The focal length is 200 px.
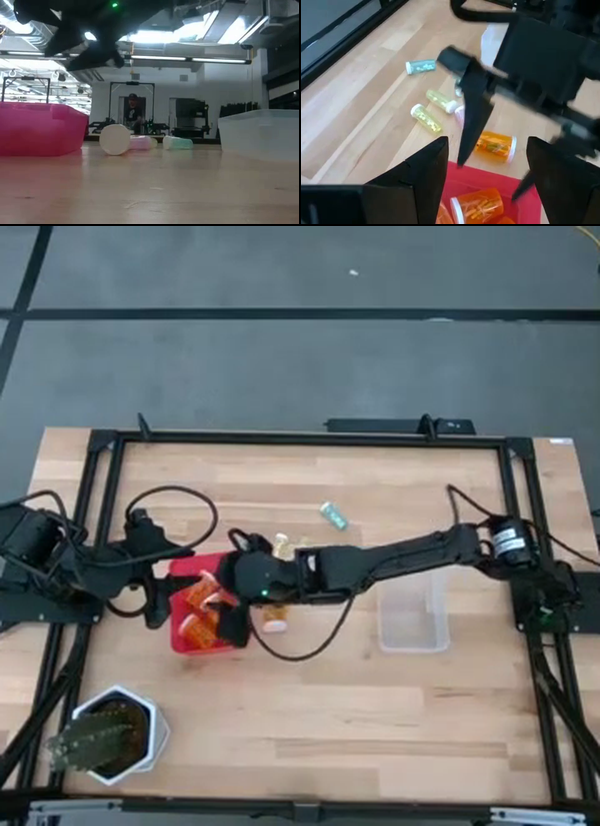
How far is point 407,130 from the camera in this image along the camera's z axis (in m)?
0.38

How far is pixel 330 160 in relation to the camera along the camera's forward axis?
34.5cm

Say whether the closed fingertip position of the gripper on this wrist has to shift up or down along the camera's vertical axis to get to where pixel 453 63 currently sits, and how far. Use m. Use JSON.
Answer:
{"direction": "up", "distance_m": 0.063}

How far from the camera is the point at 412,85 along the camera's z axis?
438mm

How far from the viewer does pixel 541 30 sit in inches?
4.45

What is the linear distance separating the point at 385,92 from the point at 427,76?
9.4cm

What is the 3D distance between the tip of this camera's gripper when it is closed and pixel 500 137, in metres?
0.23

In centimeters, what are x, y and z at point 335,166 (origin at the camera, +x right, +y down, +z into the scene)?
(-18.5, 8.8, 33.9)

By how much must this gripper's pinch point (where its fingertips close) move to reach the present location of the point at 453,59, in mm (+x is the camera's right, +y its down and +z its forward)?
(-17, -66, 72)

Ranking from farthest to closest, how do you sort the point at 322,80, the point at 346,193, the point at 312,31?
1. the point at 312,31
2. the point at 322,80
3. the point at 346,193

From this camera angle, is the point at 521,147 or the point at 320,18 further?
the point at 320,18

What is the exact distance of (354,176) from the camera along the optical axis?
331mm

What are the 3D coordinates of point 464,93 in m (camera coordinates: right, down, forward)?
(0.013, -0.016, 0.180)

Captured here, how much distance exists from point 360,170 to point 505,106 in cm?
29.0

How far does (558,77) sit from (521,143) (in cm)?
27.5

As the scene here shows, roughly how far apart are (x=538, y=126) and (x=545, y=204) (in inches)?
13.28

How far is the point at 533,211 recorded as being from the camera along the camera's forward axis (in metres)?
0.26

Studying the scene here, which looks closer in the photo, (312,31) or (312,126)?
(312,126)

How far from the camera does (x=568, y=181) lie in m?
0.06

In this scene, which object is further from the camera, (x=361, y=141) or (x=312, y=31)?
(x=312, y=31)

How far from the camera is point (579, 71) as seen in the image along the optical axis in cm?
10.7

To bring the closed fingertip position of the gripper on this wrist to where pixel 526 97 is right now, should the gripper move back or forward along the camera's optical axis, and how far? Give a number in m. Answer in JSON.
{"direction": "forward", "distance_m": 0.056}

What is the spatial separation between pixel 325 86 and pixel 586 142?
46.3 centimetres

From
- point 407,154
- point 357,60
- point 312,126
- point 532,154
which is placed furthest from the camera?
point 357,60

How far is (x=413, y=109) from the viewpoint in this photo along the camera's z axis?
1.247 ft

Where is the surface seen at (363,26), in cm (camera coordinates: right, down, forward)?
(-21.4, -21.2, 52.0)

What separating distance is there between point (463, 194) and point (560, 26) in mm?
236
